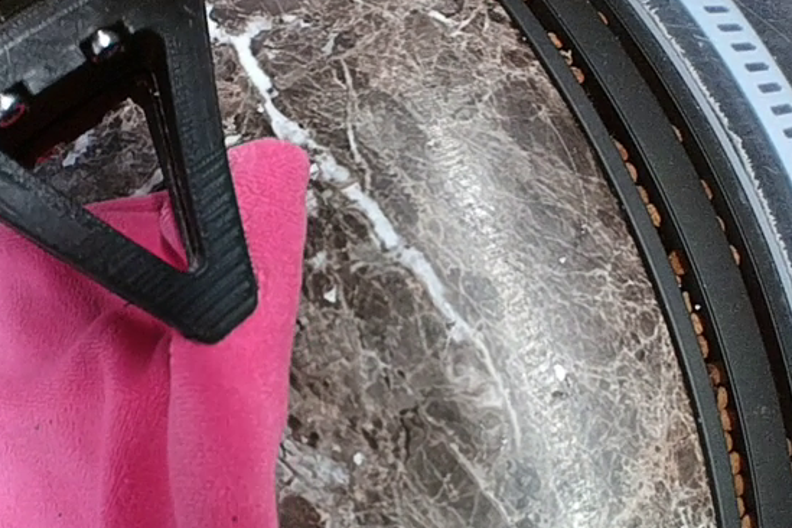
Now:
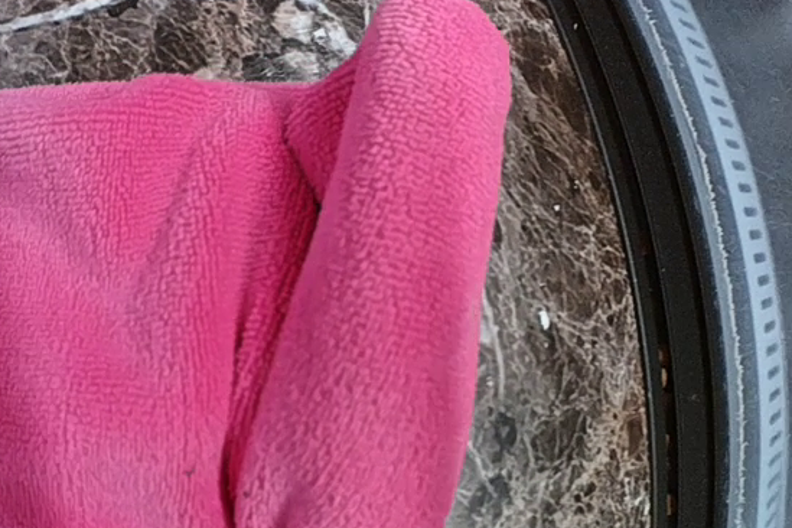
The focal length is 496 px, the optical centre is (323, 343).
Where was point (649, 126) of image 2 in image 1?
[670, 131]
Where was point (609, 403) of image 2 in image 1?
[648, 437]
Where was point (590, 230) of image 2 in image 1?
[605, 270]
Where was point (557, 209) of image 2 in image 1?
[563, 261]
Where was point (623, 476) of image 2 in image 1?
[677, 506]
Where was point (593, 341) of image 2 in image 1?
[621, 380]
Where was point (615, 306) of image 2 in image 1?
[645, 340]
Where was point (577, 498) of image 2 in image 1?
out of view
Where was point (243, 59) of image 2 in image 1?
hidden
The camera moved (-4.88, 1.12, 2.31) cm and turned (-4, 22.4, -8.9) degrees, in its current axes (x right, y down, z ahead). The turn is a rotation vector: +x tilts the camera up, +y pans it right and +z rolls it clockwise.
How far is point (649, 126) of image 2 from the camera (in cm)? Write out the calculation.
In image 1: (670, 131)
Lens distortion: too large to triangulate
Depth: about 14.7 cm
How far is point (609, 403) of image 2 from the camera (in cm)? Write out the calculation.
In image 1: (648, 437)
Lens distortion: too large to triangulate
Depth: about 13.3 cm
